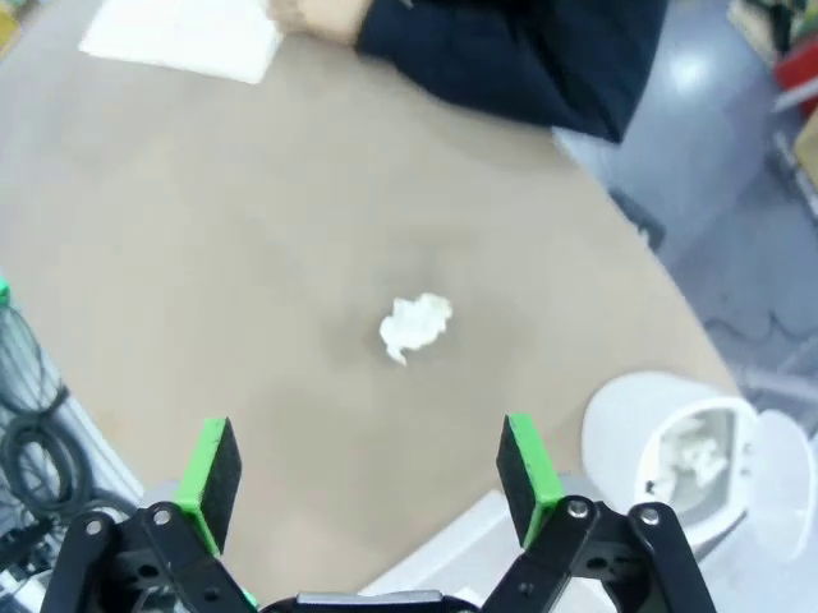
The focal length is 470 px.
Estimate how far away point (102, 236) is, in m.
0.439
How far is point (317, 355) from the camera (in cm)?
44.3
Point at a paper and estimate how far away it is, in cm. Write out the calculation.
Pixel: (416, 322)
Endpoints: (393, 360), (431, 294)
Apparent span = sqrt((431 - 393)^2 + (360 - 294)^2) = 76 px
True span: about 7.1 cm
Distance = focal length * true span / apparent span = 470 * 7.1 / 76 = 43.9 cm
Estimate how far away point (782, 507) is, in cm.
24.3
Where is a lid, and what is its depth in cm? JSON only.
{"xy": [782, 456], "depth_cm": 25.6}
